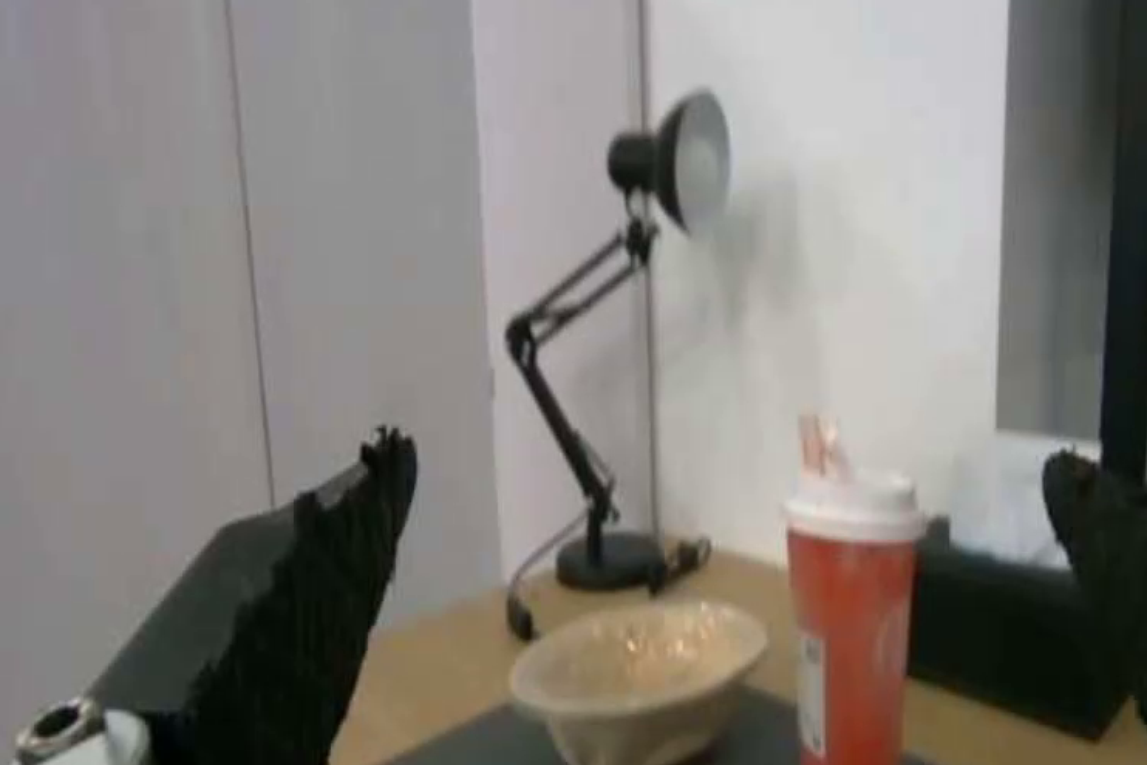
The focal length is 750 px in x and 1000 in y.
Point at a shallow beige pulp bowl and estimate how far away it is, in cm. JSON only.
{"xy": [636, 722], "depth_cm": 53.3}
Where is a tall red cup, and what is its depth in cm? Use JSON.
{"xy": [852, 529], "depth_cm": 41.7}
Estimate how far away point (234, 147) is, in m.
1.09
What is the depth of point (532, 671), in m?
0.57
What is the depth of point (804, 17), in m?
0.93
